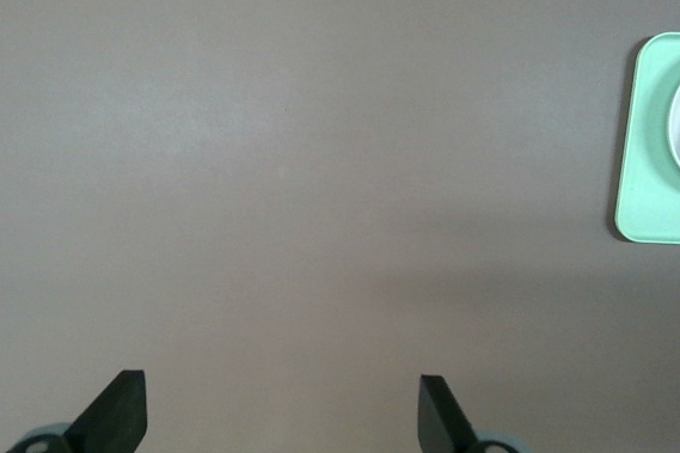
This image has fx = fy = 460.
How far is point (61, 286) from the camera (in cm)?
65.9
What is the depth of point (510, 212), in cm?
62.1
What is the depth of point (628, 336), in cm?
63.7
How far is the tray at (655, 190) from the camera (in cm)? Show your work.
Actual size ~ 26.1 cm
Opposite edges: (653, 38), (653, 242)
Size in pixels = 242 - 38 = 204 px
Depth = focal length * actual size / size in pixels = 460 * 26.1 / 204 = 58.9 cm
